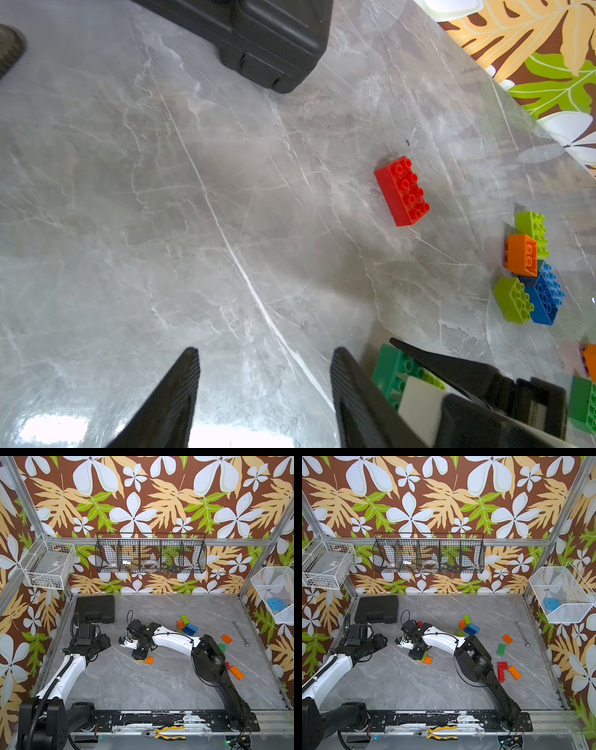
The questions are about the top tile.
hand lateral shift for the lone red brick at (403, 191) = Right 5.7 in
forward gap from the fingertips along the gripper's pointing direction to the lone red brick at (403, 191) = 7.3 in
